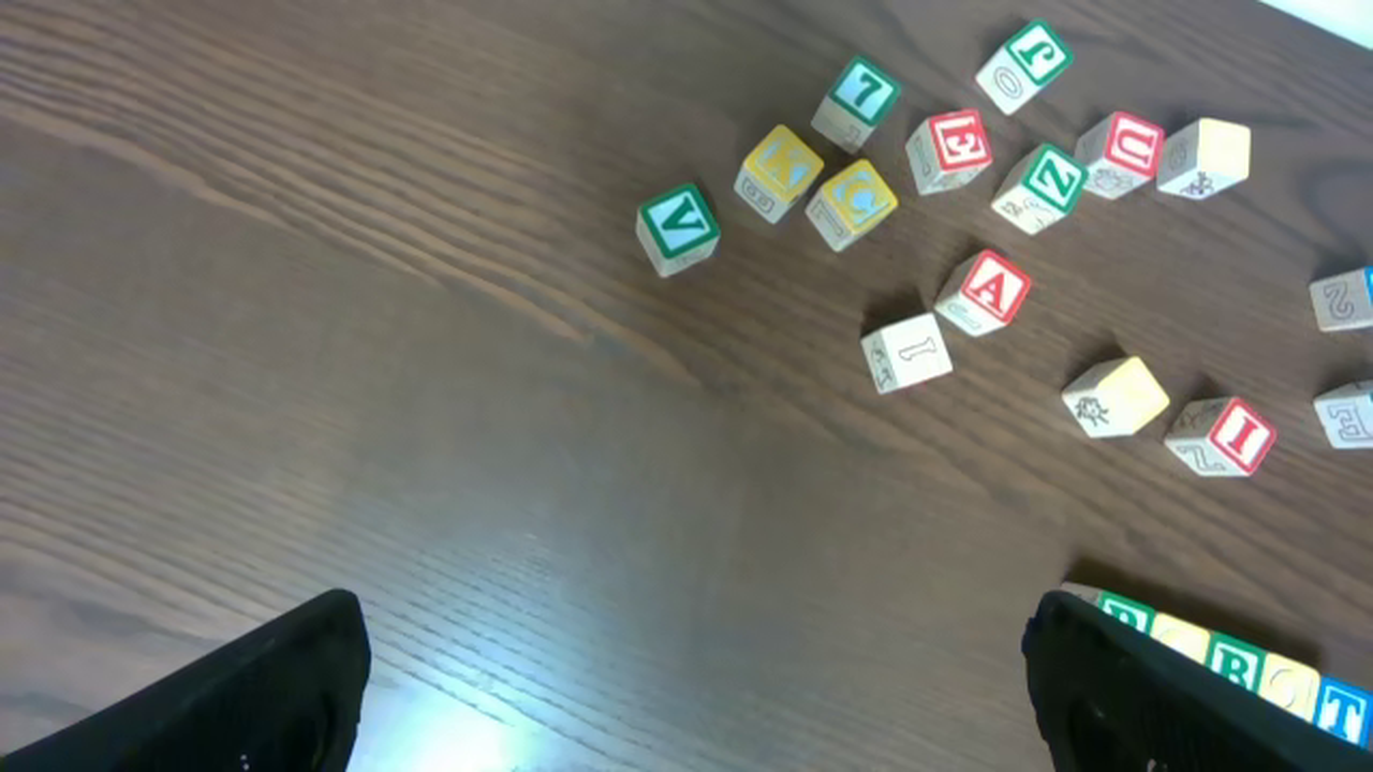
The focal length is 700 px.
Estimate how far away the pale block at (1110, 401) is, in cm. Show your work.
Actual size ≈ 4.1 cm
Edges: (1080, 425), (1148, 374)
Apparent size = √((1148 - 1080)² + (425 - 374)²) = 85 px
Distance = focal length × actual size / apparent size = 700 × 4.1 / 85 = 33.8 cm
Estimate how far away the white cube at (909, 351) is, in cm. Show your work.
Actual size ≈ 3.5 cm
Edges: (870, 365), (942, 341)
Apparent size = √((942 - 870)² + (365 - 341)²) = 76 px
Distance = focal length × actual size / apparent size = 700 × 3.5 / 76 = 32.2 cm
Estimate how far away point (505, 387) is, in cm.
34.1
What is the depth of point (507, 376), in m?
0.342
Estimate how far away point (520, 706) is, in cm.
32.3
